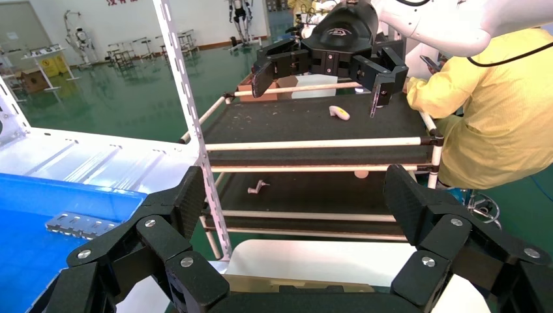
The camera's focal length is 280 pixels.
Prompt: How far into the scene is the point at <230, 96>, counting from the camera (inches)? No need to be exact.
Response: ~60 inches

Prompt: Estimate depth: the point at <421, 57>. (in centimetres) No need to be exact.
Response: ~283 centimetres

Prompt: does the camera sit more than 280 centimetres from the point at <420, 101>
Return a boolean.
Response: false

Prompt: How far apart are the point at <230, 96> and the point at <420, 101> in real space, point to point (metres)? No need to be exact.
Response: ~0.92 metres

